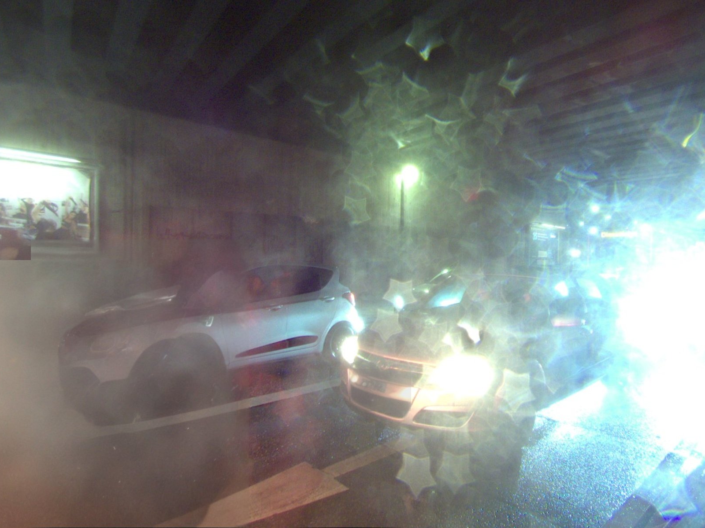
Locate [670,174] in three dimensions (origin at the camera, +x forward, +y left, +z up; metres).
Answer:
(19.49, -14.12, 3.86)

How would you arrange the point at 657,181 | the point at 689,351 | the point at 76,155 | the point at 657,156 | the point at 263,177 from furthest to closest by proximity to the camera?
1. the point at 657,181
2. the point at 657,156
3. the point at 263,177
4. the point at 76,155
5. the point at 689,351

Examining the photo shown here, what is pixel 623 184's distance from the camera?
22142 millimetres

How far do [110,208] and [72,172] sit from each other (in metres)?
1.04

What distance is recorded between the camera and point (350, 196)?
48.6 ft

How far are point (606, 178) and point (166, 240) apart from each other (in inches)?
786

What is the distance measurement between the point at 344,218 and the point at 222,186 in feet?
14.5

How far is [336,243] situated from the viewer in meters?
14.5

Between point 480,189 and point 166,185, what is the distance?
14.4m

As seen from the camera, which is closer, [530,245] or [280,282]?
[280,282]

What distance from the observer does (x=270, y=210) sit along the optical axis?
1274cm

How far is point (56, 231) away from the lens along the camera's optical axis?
9.11 metres

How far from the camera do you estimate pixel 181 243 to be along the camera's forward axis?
1097cm

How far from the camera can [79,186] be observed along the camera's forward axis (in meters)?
9.40

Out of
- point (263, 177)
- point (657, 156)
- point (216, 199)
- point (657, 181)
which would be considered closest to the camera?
point (216, 199)

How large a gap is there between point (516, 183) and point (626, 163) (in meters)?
5.75

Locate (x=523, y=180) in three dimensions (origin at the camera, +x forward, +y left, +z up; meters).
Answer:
(21.36, -8.35, 3.94)

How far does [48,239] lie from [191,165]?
11.8ft

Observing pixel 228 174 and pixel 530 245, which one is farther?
pixel 530 245

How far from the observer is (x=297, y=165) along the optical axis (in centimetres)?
1334

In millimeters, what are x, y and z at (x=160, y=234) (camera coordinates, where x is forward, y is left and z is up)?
(10651, 4697, 704)

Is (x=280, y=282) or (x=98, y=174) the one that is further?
(x=98, y=174)

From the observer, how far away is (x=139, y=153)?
10.3 m
